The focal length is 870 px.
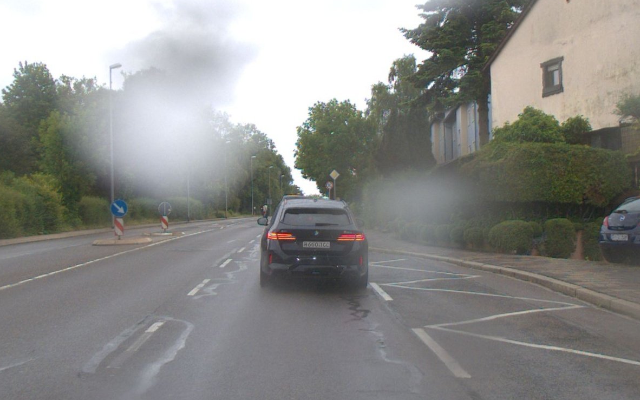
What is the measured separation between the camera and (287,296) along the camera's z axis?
1405cm

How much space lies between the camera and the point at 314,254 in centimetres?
1415

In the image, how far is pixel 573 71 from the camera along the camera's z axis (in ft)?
99.5

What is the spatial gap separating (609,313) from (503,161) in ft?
41.8

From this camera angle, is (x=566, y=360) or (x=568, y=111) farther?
(x=568, y=111)

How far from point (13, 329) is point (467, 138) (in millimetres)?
62960

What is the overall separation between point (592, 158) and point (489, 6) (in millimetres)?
19421

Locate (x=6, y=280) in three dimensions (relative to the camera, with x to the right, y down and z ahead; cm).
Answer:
(-580, 143, 1616)

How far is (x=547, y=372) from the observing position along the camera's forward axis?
7.92 metres

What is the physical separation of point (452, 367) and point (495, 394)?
1.01 meters

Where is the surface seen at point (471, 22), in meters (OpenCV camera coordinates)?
(7.68, -8.58, 44.28)

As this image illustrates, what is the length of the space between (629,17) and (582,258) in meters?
11.1

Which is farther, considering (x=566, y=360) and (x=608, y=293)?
(x=608, y=293)

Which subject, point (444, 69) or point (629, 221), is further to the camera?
point (444, 69)

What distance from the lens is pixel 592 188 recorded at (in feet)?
80.0

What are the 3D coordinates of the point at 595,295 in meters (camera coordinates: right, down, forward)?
(4.32, 1.43, 13.73)

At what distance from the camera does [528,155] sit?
956 inches

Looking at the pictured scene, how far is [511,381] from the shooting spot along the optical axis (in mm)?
7390

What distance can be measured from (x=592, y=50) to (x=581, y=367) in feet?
76.2

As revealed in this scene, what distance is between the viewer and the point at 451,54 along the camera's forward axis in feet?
138

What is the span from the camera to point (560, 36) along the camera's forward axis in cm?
3094

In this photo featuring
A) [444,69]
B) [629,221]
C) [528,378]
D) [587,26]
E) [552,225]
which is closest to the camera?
[528,378]

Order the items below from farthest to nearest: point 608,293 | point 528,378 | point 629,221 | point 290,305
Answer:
point 629,221
point 608,293
point 290,305
point 528,378
